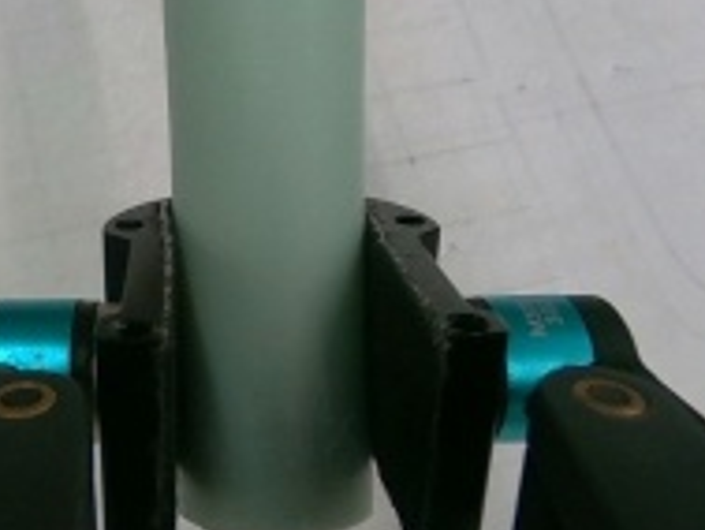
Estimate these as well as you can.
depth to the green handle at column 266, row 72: 86 mm
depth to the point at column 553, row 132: 234 mm
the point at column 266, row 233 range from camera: 88 mm
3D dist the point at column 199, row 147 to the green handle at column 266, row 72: 11 mm
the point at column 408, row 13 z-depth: 236 mm
